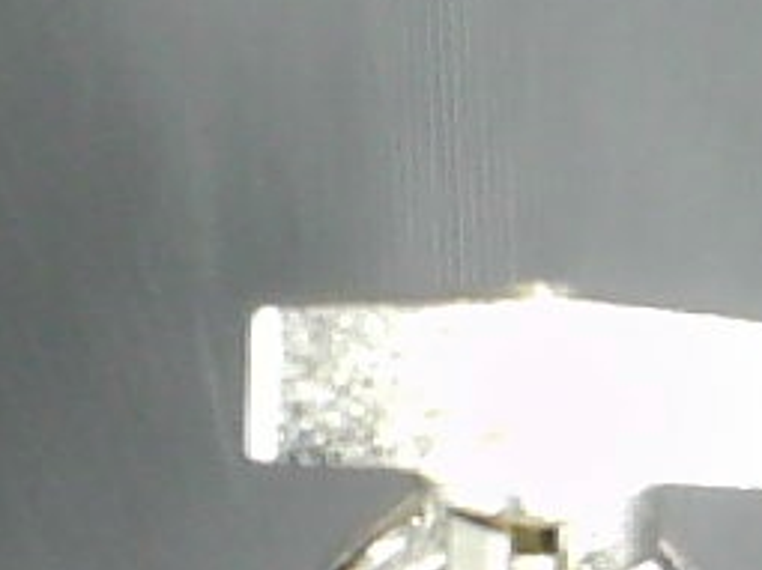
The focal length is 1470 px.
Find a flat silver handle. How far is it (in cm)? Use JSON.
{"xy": [545, 392], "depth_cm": 11.5}
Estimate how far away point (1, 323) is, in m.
0.273
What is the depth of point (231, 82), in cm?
27.9
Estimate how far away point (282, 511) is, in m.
0.272
